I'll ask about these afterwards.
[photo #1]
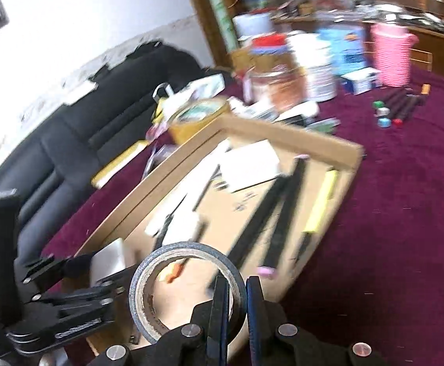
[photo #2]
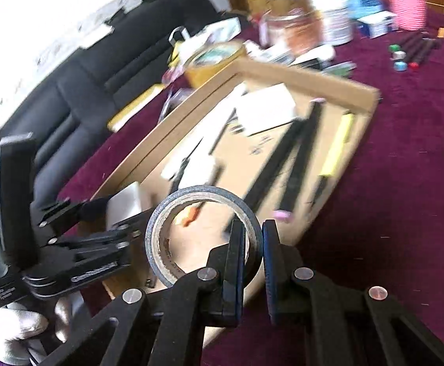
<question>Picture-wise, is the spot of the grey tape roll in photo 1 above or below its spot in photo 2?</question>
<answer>below</answer>
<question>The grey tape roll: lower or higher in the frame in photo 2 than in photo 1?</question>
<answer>higher</answer>
